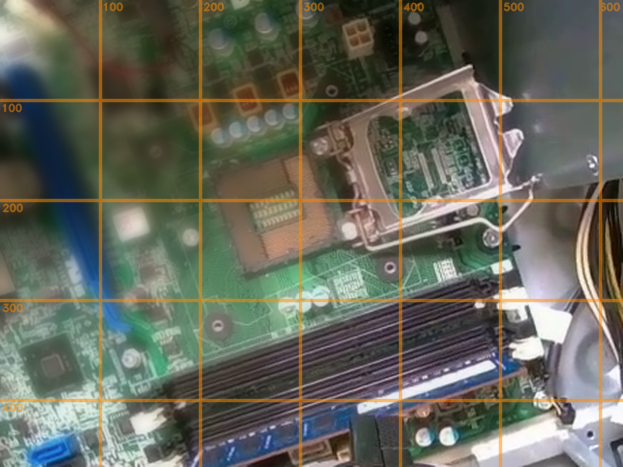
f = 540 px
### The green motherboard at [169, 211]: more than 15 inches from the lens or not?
No

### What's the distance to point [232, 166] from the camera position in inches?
Approx. 8.7 inches

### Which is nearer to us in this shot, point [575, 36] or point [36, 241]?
Point [575, 36]

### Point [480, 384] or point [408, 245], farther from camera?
Point [408, 245]

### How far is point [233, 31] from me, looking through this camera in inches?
Approx. 8.7 inches

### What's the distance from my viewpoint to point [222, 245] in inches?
Approx. 8.8 inches

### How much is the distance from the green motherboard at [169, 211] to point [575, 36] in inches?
Approx. 6.2 inches

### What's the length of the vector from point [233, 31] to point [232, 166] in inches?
Approx. 2.1 inches

